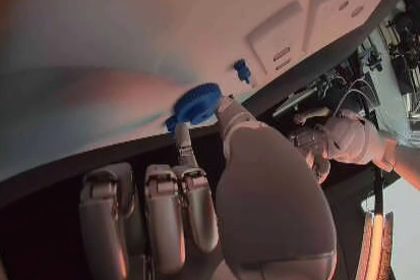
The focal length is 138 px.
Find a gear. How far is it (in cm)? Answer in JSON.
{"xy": [195, 104], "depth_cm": 14.8}
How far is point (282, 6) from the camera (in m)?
0.076
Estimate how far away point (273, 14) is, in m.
0.081
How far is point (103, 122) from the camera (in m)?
0.094
